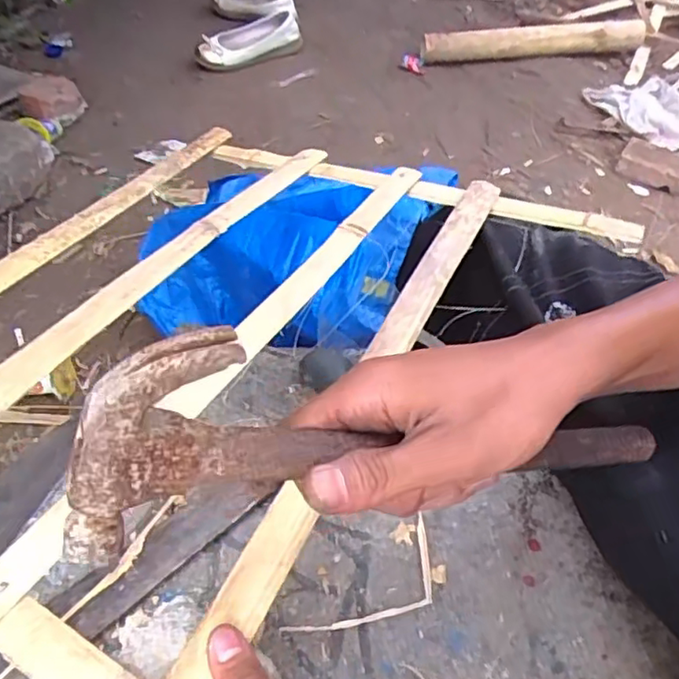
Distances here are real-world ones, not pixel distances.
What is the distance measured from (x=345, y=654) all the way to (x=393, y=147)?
1098mm

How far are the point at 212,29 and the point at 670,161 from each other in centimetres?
105.6

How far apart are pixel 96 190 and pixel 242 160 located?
0.600m

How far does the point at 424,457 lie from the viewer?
246 mm

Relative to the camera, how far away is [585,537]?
1.494 ft

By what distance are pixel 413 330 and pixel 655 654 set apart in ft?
0.868

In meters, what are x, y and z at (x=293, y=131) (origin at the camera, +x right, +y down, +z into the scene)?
(-0.098, -0.448, 1.340)

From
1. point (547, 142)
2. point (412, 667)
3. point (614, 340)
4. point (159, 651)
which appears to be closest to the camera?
point (614, 340)

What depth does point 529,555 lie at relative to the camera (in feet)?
1.468

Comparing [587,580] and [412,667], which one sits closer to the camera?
[412,667]

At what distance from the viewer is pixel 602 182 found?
1211mm

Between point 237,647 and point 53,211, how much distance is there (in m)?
1.019

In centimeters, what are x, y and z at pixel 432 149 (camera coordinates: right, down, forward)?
(19.5, -39.7, 130.1)

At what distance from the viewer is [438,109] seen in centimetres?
139.0

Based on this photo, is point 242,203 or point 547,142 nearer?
point 242,203

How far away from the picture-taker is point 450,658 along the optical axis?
0.397 m

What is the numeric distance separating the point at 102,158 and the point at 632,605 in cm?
119.2

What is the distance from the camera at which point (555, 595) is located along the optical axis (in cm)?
42.7

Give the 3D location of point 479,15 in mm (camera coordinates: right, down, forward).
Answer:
(389, -900, 1724)

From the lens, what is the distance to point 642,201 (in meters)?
1.194

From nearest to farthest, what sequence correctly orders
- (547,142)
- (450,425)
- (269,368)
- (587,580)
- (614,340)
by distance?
1. (450,425)
2. (614,340)
3. (587,580)
4. (269,368)
5. (547,142)

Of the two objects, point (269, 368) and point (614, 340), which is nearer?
point (614, 340)

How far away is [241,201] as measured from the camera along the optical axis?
0.593 meters
